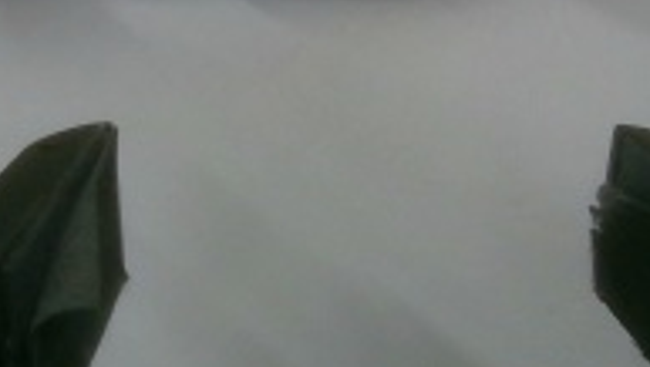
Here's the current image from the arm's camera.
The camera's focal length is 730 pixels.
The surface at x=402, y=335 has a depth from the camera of 5 in.
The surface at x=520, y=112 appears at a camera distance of 7 in.
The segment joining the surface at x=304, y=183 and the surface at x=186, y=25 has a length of 2 in.
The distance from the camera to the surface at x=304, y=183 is 6 in.
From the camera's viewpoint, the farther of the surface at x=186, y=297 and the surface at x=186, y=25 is the surface at x=186, y=25.
